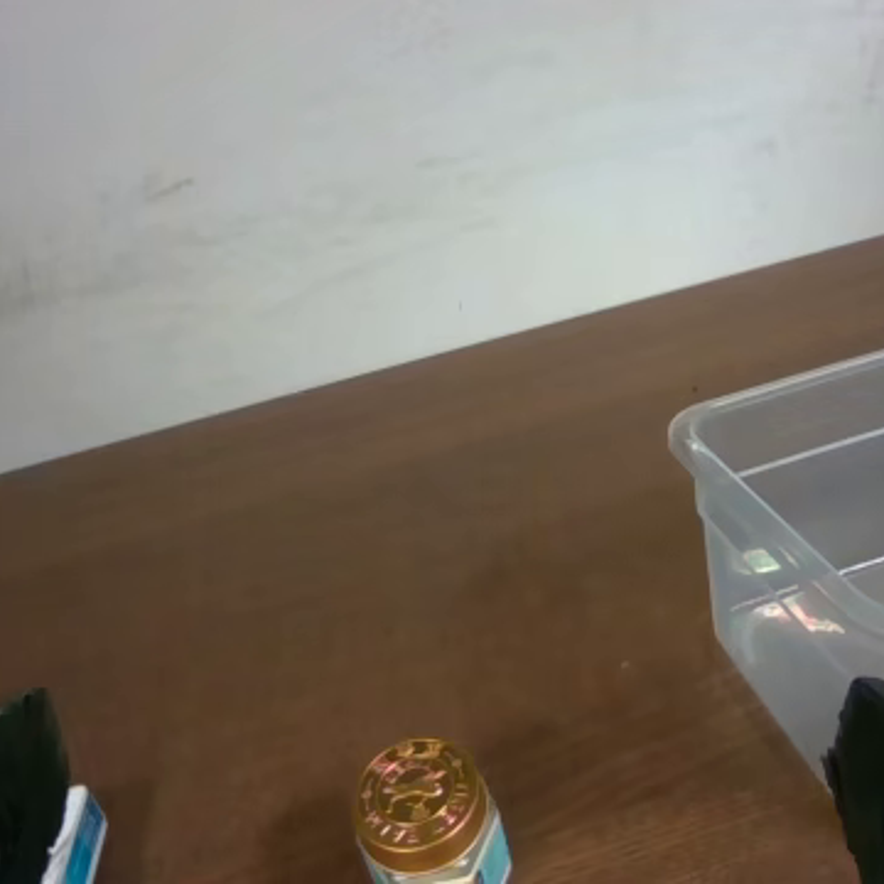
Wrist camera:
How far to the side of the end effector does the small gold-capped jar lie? 0.7 centimetres to the left.
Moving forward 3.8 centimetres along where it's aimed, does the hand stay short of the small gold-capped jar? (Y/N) Y.
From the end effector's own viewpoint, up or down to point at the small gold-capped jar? Down.
